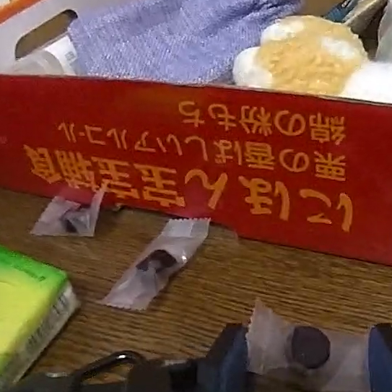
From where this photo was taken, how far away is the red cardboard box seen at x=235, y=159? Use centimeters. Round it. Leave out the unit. 19
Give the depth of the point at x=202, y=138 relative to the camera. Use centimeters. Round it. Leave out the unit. 19
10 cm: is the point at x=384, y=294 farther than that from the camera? Yes.
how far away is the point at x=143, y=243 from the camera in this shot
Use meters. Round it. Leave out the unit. 0.23
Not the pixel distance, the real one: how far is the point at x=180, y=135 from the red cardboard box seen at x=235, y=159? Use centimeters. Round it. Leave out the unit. 2
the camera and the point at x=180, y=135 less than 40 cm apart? Yes.
